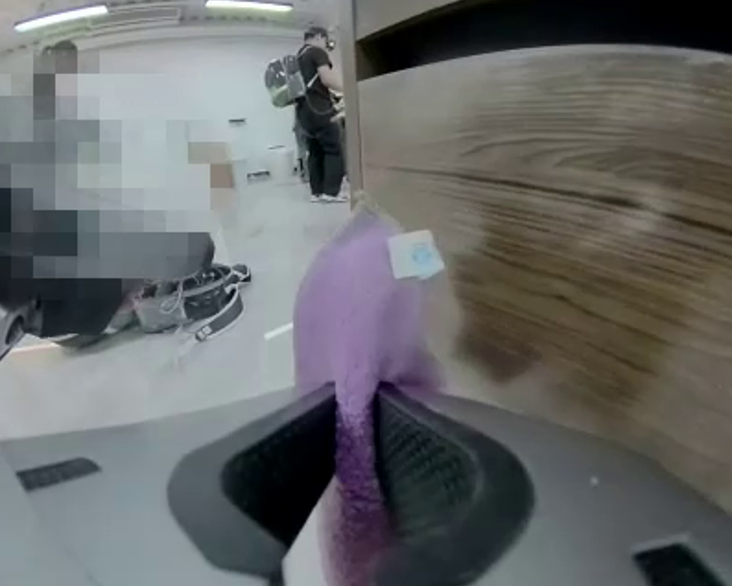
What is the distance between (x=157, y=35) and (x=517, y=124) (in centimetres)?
520.3

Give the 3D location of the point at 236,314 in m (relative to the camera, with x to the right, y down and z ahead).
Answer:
(-0.506, 0.094, 1.042)

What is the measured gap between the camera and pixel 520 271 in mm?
131

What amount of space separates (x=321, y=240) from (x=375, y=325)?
1.74 m

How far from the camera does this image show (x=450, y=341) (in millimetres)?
192

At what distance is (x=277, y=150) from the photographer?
428.6 cm

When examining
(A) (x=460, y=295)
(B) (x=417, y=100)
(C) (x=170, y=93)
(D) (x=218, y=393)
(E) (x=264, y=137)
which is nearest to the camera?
(B) (x=417, y=100)

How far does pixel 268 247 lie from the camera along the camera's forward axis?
1.71 m

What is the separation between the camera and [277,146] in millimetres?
4275

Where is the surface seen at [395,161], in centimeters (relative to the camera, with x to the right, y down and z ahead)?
(2.0, -8.6, 16.8)

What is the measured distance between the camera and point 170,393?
733 millimetres

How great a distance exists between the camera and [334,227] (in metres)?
1.99

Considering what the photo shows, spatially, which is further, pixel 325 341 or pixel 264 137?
pixel 264 137

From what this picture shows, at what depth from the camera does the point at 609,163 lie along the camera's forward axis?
0.262 feet

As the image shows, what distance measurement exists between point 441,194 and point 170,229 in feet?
0.47

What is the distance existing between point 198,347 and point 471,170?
1050 millimetres

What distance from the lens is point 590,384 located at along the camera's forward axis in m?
0.12

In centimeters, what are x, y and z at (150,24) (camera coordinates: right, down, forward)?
(-300.9, -356.3, 210.2)

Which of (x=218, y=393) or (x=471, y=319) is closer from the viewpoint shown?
(x=471, y=319)

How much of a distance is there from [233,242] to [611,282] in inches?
80.86

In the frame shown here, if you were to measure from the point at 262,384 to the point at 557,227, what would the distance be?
842mm

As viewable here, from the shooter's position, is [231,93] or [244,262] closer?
[244,262]

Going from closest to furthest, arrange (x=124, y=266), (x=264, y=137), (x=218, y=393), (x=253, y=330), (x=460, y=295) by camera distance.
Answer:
(x=124, y=266), (x=460, y=295), (x=218, y=393), (x=253, y=330), (x=264, y=137)
